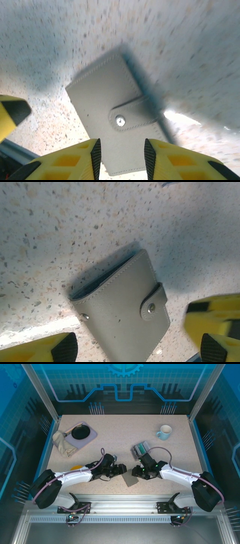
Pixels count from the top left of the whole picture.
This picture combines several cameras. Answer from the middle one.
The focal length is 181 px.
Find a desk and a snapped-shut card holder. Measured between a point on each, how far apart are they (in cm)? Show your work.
Desk: at (43, 221), depth ≈ 11.6 cm
Snapped-shut card holder: at (123, 322), depth ≈ 15.3 cm
Gap across the image ≈ 9.0 cm
Depth gap = 15.3 − 11.6 = 3.7 cm
Straight-line distance = √(gap across the image² + depth gap²) = √(9.0² + 3.7²) = 9.7 cm
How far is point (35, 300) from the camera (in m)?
0.120
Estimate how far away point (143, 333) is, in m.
0.174
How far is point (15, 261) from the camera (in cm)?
10.9
